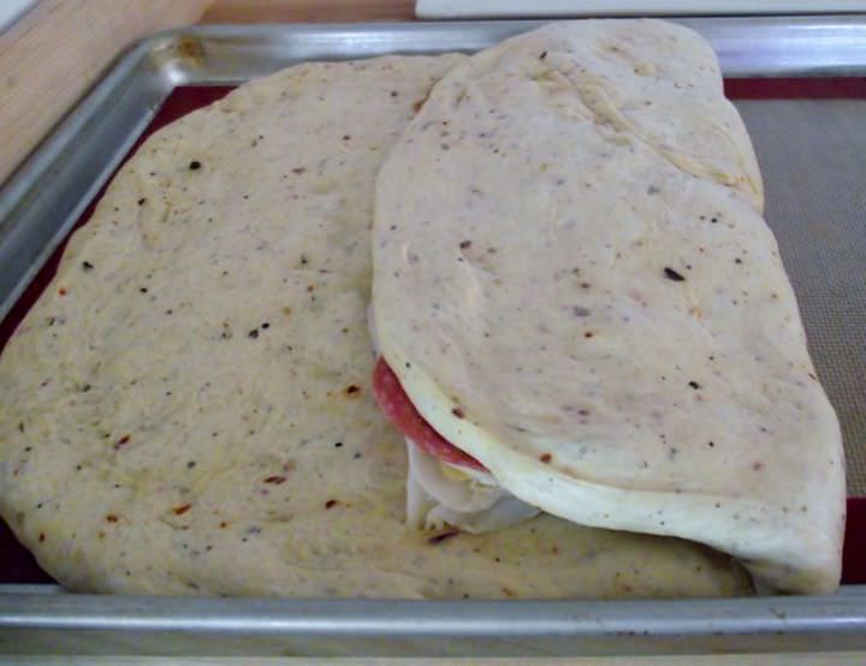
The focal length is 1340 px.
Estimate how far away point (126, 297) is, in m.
0.59
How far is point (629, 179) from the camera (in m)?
0.56
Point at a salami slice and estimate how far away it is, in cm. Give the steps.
Position in the image: (414, 418)
Edge pixels: (373, 370), (482, 470)
Apparent size = √((482 − 373)² + (470 − 370)²) = 148 px
Real size ≈ 5.4 cm
Depth = focal length × real size ÷ apparent size = 1340 × 5.4 ÷ 148 = 48.9 cm
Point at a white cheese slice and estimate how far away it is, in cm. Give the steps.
Position in the image: (458, 498)
Edge pixels: (407, 481), (537, 515)
Apparent size = √((537 − 407)² + (515 − 481)²) = 134 px
Real size ≈ 5.0 cm
Depth = focal length × real size ÷ apparent size = 1340 × 5.0 ÷ 134 = 50.0 cm
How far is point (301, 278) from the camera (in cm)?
57.7
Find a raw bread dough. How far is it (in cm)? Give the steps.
Position in the image: (609, 299)
Edge pixels: (469, 59), (782, 588)
Apparent size = √((782 − 469)² + (588 − 59)²) = 615 px
Real size ≈ 23.3 cm
Depth = focal length × real size ÷ apparent size = 1340 × 23.3 ÷ 615 = 50.8 cm
